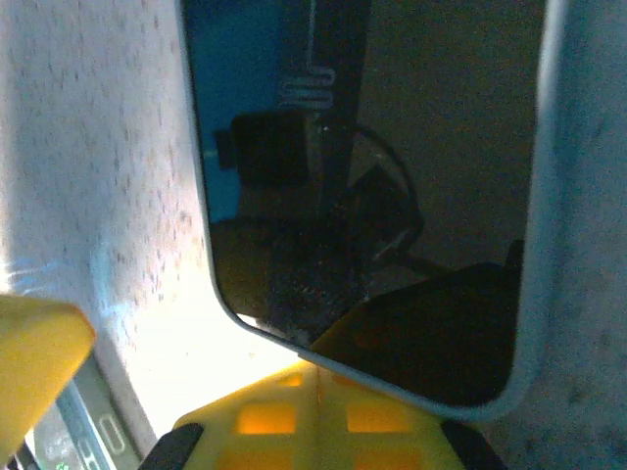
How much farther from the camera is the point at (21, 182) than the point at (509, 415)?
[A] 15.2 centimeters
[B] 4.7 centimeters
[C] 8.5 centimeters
[A] 15.2 centimeters
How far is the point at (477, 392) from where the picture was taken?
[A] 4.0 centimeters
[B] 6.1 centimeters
[B] 6.1 centimeters
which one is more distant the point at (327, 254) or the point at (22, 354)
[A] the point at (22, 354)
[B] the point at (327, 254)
[A] the point at (22, 354)
